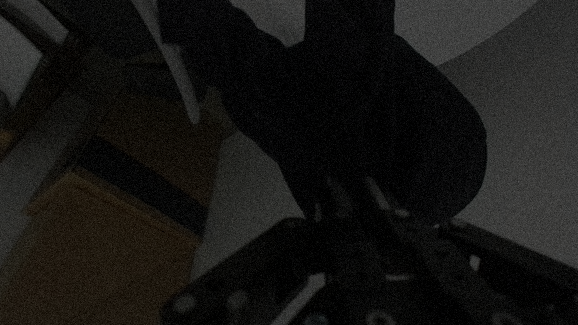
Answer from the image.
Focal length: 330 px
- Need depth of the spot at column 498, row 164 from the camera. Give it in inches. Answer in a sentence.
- The distance between the lens and the spot at column 498, row 164 is 33 inches.
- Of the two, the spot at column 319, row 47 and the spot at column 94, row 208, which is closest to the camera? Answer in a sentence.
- The spot at column 319, row 47 and the spot at column 94, row 208 differ in depth, and the closer of them is the spot at column 319, row 47.
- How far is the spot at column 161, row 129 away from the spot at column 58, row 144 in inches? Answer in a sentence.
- The vector from the spot at column 161, row 129 to the spot at column 58, row 144 has a length of 15 inches.
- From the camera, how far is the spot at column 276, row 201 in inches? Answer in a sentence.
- By my estimate, the spot at column 276, row 201 is 48 inches from the camera.
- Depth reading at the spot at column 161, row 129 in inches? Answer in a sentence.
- From the viewpoint of this photo, the spot at column 161, row 129 is 54 inches away.
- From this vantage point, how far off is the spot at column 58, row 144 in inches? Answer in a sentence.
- Looking through the camera, the spot at column 58, row 144 is about 50 inches away.
